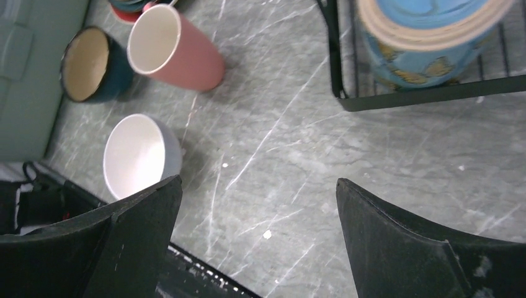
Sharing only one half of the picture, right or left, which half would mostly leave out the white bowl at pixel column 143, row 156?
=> Right.
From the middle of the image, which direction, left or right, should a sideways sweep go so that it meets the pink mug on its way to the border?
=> Left.
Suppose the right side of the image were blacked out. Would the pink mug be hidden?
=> No.
